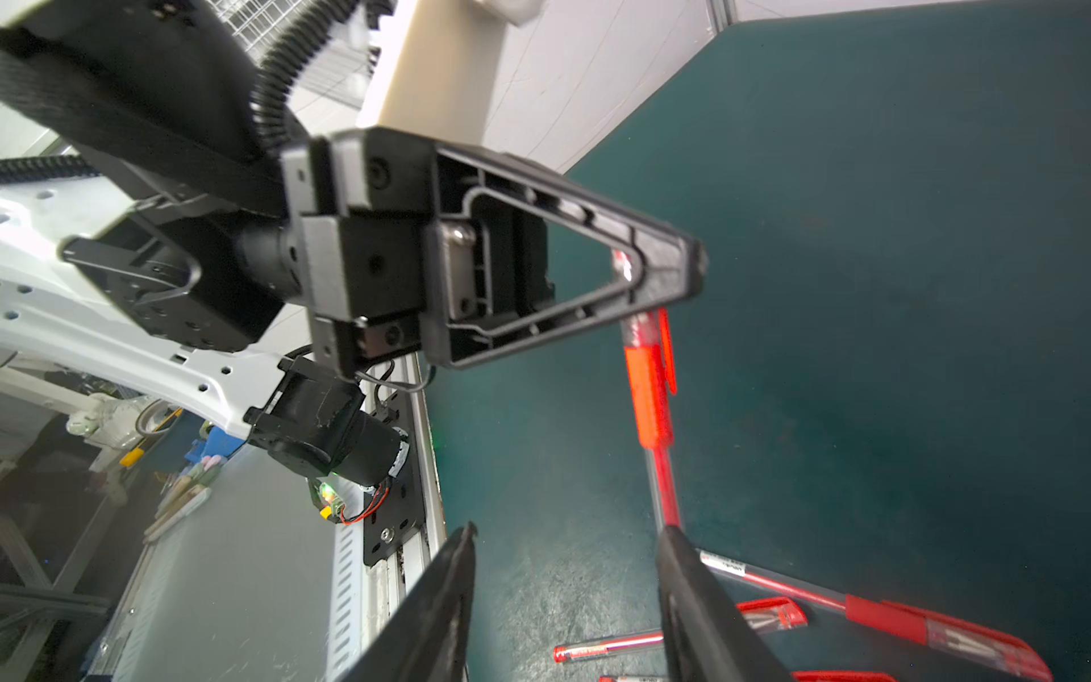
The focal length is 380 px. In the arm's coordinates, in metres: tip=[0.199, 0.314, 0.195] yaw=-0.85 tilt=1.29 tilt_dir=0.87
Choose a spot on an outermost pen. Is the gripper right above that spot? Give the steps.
Outermost pen: pixel (990, 647)
Where the gripper would land: (716, 657)
Error right in the picture ≈ 0.115 m
Error up in the picture ≈ -0.004 m
Picture right, in the arm's axes = (cos(yaw), sin(yaw)) = (cos(-0.85), sin(-0.85)) = (0.660, -0.751)
Picture up, in the arm's axes = (-sin(yaw), cos(yaw)) = (0.751, 0.660)
Move = error right · picture right + error up · picture up = 0.115 · (0.660, -0.751) + (-0.004) · (0.751, 0.660) = (0.073, -0.089) m
New position = tip + move = (0.199, 0.314) + (0.073, -0.089) = (0.272, 0.225) m
Distance to move = √(0.073² + (-0.089)²) = 0.115 m
Lined up (within 0.02 m)? 0.115 ≥ 0.02, so no
